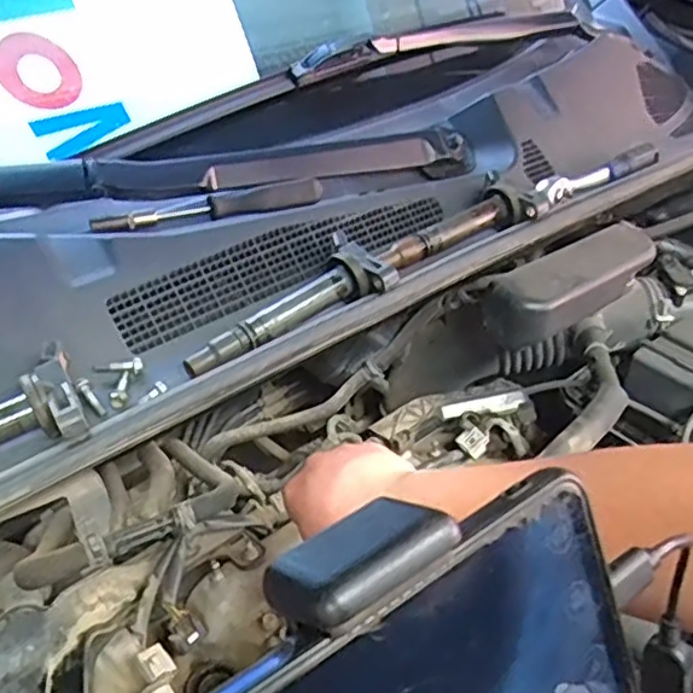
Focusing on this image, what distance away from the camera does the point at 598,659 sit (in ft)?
0.547

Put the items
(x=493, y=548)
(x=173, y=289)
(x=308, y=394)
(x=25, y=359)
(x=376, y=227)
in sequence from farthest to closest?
(x=308, y=394) → (x=376, y=227) → (x=173, y=289) → (x=25, y=359) → (x=493, y=548)

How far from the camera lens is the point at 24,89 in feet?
4.328

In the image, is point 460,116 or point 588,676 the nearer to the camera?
point 588,676

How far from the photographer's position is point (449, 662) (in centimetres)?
14.0

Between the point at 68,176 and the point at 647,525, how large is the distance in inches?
17.95

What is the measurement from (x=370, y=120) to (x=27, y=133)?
836 millimetres

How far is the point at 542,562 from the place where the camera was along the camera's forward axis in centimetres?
15.7

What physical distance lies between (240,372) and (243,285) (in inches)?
3.94

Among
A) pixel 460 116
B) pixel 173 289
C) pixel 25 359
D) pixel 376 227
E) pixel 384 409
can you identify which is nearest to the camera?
pixel 25 359

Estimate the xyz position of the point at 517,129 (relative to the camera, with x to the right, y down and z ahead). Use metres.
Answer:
(0.176, -0.223, 0.737)

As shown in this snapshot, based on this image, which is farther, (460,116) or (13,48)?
(13,48)

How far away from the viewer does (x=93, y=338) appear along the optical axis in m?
0.495

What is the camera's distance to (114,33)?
1.524m

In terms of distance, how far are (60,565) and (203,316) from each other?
0.636ft

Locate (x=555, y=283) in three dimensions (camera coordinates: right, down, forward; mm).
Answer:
(211, -64, 720)

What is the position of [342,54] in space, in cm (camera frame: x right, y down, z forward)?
(-0.4, -29.1, 71.5)

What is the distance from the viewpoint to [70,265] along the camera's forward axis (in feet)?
1.665

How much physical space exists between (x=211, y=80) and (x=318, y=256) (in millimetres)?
1071

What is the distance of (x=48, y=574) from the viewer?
45.8 cm

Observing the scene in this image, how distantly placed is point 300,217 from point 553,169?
0.293 m

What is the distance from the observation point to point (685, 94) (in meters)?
1.018
